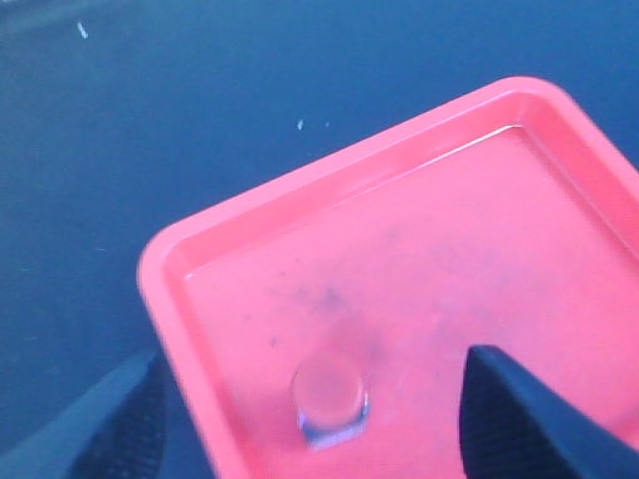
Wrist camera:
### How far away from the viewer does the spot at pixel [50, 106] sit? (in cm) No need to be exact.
53

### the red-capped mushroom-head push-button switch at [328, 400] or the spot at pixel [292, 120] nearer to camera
red-capped mushroom-head push-button switch at [328, 400]

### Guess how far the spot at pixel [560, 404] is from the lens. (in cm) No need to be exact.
10

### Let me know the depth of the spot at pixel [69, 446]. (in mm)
82

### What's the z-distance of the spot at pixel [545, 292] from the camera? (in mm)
424

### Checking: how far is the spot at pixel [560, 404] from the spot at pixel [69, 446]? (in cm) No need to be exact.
7

